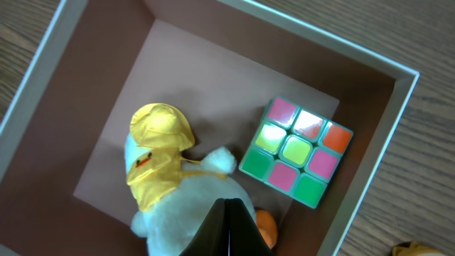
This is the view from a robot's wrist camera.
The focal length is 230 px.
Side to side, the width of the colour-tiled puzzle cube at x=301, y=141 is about 6 cm.
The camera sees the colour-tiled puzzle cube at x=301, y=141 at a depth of 15 cm.
